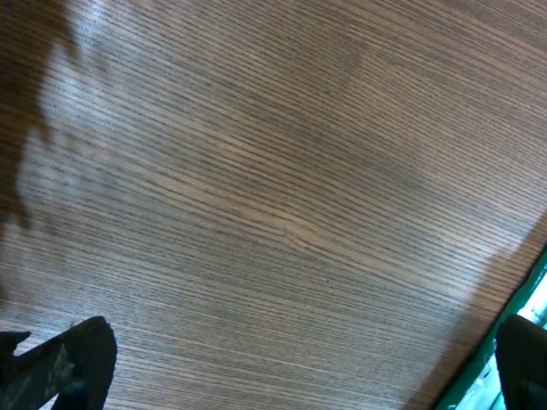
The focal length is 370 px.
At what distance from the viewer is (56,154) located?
16.2cm

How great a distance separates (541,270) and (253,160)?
16.5 cm

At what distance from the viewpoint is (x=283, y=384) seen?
186 mm

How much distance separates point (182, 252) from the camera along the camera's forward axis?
0.172 metres

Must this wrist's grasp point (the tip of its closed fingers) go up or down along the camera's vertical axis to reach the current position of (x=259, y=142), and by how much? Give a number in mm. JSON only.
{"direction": "up", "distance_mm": 62}

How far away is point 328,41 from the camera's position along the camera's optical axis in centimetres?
16.6

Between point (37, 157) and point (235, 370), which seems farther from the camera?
point (235, 370)

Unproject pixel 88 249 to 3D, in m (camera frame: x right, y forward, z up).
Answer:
(-0.080, 0.168, -0.020)

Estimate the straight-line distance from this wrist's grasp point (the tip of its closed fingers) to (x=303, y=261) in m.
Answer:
0.084

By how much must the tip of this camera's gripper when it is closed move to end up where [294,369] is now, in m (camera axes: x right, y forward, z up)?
(0.003, 0.091, -0.049)

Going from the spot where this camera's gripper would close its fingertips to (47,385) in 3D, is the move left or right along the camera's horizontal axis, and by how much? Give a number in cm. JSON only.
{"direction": "left", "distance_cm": 5.2}

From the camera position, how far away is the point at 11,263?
16.6 centimetres

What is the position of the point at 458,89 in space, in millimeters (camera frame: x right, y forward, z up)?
(92, 175, 57)

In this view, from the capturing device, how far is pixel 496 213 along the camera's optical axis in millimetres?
186

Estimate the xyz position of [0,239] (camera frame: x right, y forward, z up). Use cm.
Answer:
(-11.3, 16.4, -1.5)

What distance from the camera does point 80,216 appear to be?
166 mm

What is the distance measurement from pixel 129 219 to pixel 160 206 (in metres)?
0.014

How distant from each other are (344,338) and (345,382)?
0.080 ft

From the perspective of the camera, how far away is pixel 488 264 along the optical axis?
0.190 m

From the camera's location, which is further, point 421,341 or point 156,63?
point 421,341

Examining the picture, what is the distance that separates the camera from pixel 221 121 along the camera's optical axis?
166 mm

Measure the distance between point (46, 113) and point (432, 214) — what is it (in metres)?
0.180

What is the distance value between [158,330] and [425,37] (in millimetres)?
187

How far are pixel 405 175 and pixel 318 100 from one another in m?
0.056
